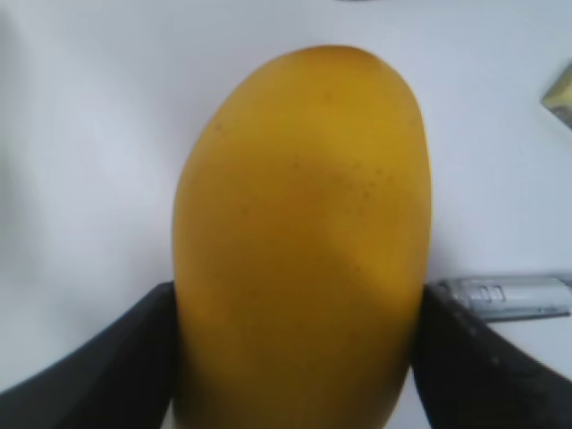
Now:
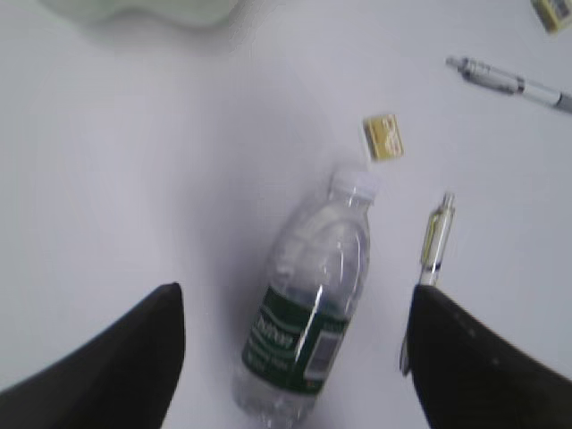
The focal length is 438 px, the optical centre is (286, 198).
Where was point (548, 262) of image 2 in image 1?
out of view
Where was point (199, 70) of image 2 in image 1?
out of view
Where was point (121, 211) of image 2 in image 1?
out of view
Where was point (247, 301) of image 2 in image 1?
out of view
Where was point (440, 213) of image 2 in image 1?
out of view
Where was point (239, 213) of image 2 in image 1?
out of view
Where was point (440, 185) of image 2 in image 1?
out of view
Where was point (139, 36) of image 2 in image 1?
out of view
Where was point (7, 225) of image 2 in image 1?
out of view
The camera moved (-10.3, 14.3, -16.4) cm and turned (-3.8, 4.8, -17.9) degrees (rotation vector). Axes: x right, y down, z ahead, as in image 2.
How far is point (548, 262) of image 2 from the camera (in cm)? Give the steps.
Match in image 1: out of view, so can't triangulate
Estimated depth ≈ 35.6 cm
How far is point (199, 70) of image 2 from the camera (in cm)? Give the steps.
Match in image 1: out of view, so can't triangulate
Estimated depth ≈ 29.9 cm
